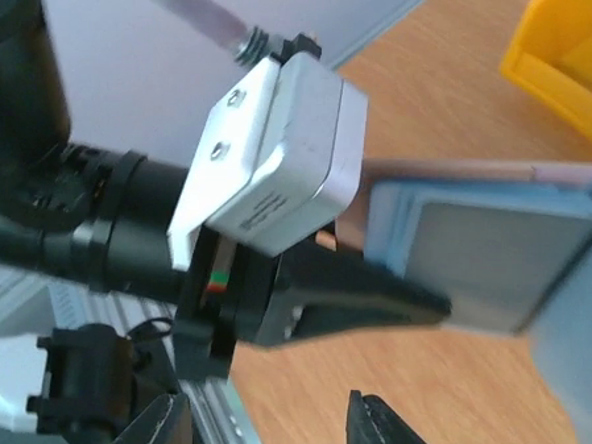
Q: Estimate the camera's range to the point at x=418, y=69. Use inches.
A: 22.8 inches
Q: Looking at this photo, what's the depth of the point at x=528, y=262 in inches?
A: 6.9 inches
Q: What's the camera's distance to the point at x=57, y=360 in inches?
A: 14.8 inches
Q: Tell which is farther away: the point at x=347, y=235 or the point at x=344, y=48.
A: the point at x=344, y=48
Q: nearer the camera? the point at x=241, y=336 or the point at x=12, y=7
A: the point at x=12, y=7
